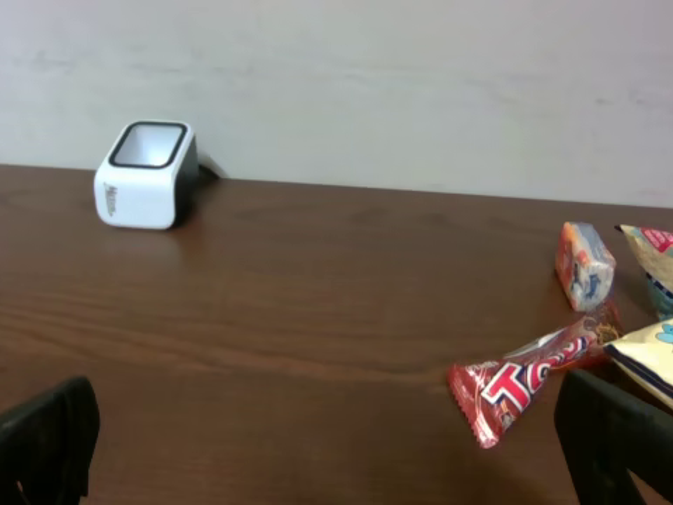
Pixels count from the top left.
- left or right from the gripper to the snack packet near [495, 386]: right
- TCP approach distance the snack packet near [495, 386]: 17.2 centimeters
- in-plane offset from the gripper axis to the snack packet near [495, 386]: 12.0 centimeters right, 14.2 centimeters down
